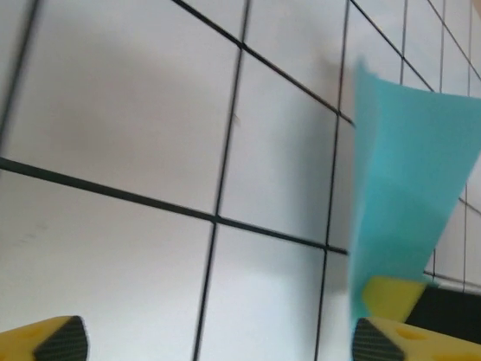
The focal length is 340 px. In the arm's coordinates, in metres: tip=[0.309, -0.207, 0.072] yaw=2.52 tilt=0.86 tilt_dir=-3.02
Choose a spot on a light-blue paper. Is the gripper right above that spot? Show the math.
Light-blue paper: at (419, 138)
Going straight down, the gripper lands at: (119, 299)
Gap right in the image ≈ 0.175 m
Gap up in the image ≈ 0.087 m
Image right, in the arm's axes = (cos(yaw), sin(yaw)) = (cos(2.52), sin(2.52)) = (-0.813, 0.582)
Image up, in the arm's axes = (-sin(yaw), cos(yaw)) = (-0.582, -0.813)
Move = gap right · image right + gap up · image up = 0.175 · (-0.813, 0.582) + 0.087 · (-0.582, -0.813) = (-0.193, 0.031) m
New position = tip + move = (0.309, -0.207) + (-0.193, 0.031) = (0.116, -0.176) m
Length of the move = √((-0.193)² + 0.031²) = 0.195 m
Lined up (within 0.02 m)? 0.195 ≥ 0.02, so no
